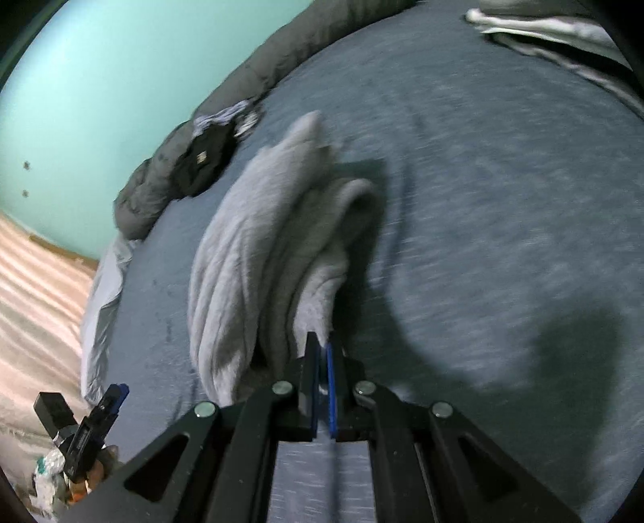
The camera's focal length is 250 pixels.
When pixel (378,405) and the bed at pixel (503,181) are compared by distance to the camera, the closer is pixel (378,405).
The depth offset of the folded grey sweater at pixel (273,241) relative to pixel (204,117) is -17.6 in.
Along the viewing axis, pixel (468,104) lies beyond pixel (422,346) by 1.6 in.
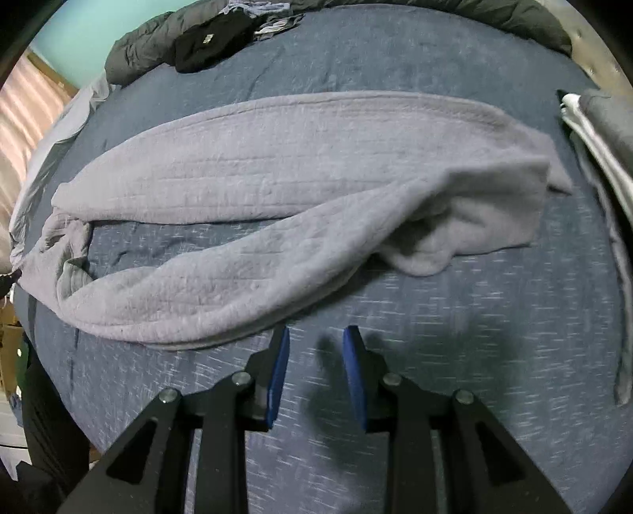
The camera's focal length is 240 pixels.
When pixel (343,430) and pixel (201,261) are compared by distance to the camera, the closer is pixel (343,430).
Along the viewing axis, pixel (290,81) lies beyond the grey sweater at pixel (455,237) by 4.1 in.
